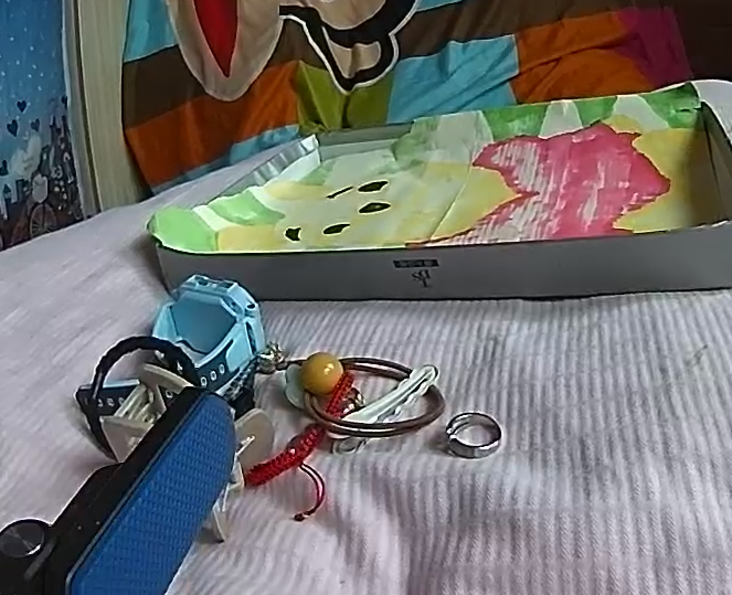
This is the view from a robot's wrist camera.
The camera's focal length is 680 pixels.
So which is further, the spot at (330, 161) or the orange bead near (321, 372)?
The spot at (330, 161) is more distant.
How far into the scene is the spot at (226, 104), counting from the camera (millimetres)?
It's about 1439 millimetres away.
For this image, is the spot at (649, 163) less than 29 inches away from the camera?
yep
